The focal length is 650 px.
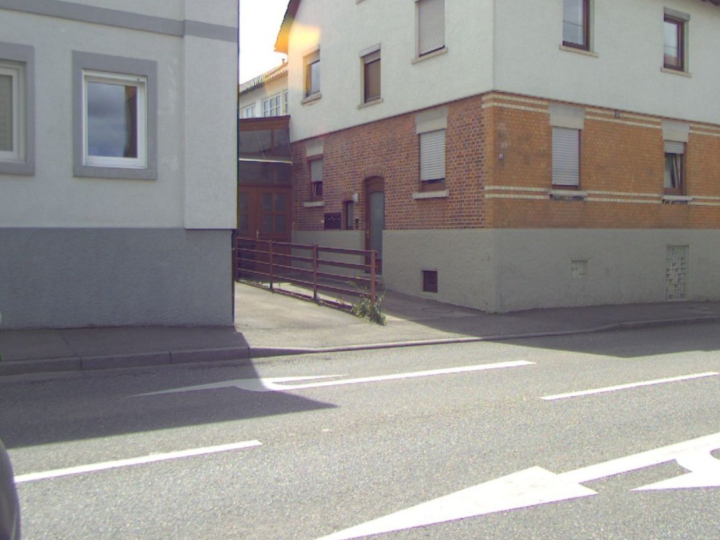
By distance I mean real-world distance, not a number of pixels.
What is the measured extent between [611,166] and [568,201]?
1.69m

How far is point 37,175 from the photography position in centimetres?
840

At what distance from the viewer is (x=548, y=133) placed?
14094 millimetres

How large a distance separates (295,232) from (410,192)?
227 inches

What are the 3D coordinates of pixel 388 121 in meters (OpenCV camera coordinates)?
(0.68, -3.50, 15.75)

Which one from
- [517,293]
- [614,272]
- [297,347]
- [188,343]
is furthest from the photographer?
[614,272]

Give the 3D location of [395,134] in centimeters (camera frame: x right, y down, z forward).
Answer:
(85, -319, 1565)

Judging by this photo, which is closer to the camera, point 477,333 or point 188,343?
point 188,343

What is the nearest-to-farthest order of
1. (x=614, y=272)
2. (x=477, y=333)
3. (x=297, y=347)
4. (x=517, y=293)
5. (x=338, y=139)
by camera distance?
(x=297, y=347) < (x=477, y=333) < (x=517, y=293) < (x=614, y=272) < (x=338, y=139)

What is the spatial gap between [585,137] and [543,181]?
1717 mm

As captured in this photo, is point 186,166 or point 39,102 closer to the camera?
point 39,102

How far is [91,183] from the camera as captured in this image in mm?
8788

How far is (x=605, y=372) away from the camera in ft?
25.1

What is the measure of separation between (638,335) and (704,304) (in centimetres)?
524

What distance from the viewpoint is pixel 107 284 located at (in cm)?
893

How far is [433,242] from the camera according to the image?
1448cm

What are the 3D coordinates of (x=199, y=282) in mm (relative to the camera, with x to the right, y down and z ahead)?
(-2435, 174, 9681)

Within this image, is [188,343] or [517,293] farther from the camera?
[517,293]

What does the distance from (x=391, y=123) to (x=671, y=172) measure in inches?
290

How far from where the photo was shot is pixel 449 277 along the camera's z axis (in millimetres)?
14067

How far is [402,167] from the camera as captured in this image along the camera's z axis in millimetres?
15383

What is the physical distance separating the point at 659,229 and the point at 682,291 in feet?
6.24

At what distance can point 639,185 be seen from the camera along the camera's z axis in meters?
15.9
